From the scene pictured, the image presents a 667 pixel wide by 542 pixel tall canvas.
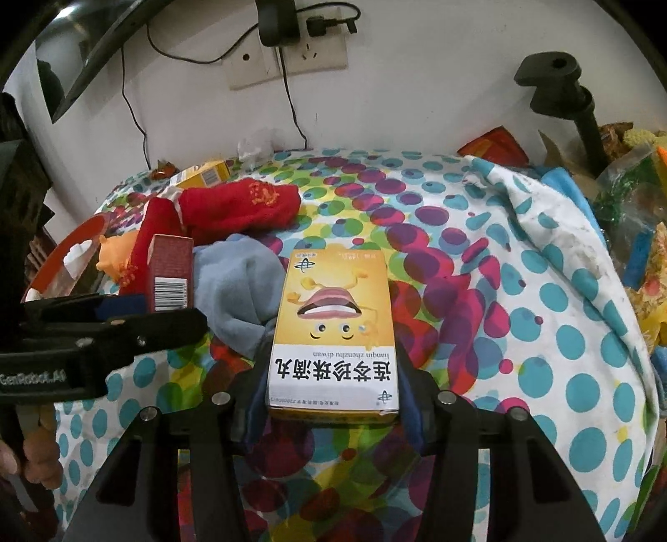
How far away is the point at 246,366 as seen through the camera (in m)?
0.134

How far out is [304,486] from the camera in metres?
0.088

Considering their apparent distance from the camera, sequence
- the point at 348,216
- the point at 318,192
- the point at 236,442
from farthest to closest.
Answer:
the point at 318,192
the point at 348,216
the point at 236,442

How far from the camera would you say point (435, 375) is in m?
0.097

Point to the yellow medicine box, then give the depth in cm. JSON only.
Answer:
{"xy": [333, 333], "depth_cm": 10.4}

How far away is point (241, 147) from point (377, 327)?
32.3cm

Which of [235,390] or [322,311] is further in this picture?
[322,311]

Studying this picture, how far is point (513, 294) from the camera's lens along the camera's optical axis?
134mm

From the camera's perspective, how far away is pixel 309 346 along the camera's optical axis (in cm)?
10.0

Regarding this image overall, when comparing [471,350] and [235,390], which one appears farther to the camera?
[471,350]

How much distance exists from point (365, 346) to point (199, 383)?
0.339 feet

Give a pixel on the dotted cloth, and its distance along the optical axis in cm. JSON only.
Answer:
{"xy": [542, 354], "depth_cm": 10.5}

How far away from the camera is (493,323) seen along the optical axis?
12.6 centimetres

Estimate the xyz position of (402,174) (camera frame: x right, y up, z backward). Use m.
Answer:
(0.072, 0.113, -0.244)

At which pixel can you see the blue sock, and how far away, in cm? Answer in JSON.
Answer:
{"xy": [233, 292], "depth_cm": 11.9}

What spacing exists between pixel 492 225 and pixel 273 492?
21.0 cm

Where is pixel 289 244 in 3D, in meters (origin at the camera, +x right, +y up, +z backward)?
(-0.033, 0.030, -0.196)

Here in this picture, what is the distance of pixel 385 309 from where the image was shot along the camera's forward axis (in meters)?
0.111

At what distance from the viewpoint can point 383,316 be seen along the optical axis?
4.27 inches

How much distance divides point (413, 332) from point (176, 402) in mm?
146
